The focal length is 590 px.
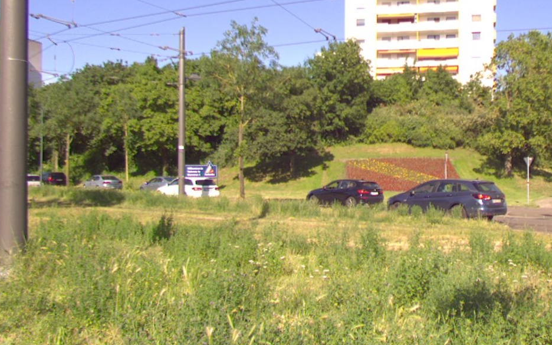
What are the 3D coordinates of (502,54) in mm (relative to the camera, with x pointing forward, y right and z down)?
(43772, 17640, -9025)

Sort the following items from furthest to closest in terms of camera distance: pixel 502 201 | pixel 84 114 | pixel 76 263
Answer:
pixel 84 114
pixel 502 201
pixel 76 263

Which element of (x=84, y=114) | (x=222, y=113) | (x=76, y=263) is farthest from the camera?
(x=222, y=113)

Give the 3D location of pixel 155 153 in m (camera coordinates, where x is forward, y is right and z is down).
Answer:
(59.18, -11.21, -1.85)

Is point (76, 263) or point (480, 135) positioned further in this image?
point (480, 135)

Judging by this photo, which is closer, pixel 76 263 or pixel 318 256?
pixel 76 263

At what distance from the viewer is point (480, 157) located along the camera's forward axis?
1963 inches

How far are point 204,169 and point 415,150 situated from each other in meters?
18.5

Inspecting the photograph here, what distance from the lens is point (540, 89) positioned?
4233 cm

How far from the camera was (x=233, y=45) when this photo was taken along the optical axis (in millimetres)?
26153

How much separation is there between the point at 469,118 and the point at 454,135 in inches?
96.5

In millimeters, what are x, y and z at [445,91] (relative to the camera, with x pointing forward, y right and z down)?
(60472, 17945, -8358)

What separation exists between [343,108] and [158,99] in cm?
1646

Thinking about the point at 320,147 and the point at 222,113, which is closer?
the point at 320,147

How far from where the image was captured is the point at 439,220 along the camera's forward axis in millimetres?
17002

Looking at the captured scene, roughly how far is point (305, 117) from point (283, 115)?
1.61 metres

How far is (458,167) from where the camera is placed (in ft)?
157

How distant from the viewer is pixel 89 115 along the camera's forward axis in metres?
43.3

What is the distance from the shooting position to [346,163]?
50.4 m

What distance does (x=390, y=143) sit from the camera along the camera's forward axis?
175 feet

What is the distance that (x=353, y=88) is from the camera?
172 ft

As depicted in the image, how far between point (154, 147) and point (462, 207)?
137ft

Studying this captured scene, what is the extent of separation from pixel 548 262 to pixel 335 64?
45.0m
